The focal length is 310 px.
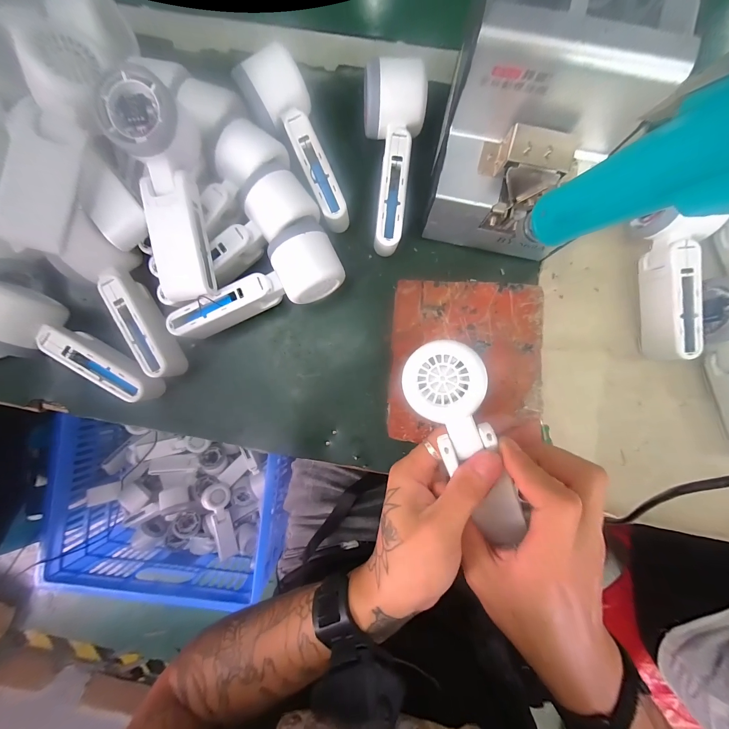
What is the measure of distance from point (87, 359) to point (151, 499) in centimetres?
58.2

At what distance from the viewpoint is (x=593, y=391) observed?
306 millimetres

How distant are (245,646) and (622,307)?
460mm

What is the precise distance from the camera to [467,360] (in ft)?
0.706

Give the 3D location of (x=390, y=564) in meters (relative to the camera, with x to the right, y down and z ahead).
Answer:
(0.018, 0.137, 0.214)

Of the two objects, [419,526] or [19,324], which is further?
[19,324]

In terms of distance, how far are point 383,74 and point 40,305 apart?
37.1cm

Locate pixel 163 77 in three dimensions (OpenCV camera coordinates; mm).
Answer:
(-179, -255, 277)

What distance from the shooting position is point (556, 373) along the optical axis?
314 mm

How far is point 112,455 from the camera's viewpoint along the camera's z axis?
739 mm

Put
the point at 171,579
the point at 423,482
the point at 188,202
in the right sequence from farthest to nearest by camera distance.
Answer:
the point at 171,579
the point at 188,202
the point at 423,482

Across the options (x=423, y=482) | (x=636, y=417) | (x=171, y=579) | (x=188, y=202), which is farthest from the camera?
(x=171, y=579)

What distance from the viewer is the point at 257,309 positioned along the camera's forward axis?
12.00 inches

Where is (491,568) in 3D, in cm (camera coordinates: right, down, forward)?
(8.5, 13.6, 20.9)

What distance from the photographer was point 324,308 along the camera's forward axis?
1.048 ft

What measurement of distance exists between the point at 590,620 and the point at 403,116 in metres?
0.411

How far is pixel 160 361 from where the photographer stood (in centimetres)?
28.5

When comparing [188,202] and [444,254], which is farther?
[444,254]

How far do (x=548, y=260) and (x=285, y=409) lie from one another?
306 mm

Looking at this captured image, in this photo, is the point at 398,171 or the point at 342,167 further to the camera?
the point at 342,167

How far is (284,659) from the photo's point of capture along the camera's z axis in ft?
0.802

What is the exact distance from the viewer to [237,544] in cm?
72.2

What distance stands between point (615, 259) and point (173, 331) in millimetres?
432
